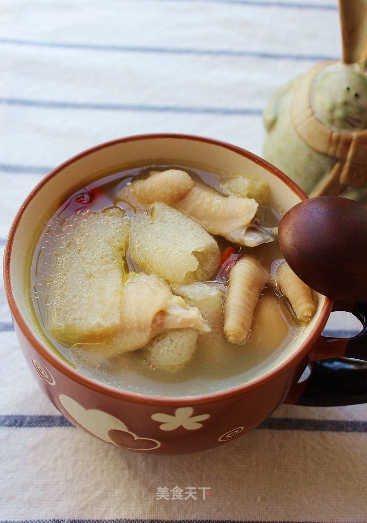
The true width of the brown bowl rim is twelve centimetres.
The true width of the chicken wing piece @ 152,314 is three centimetres.
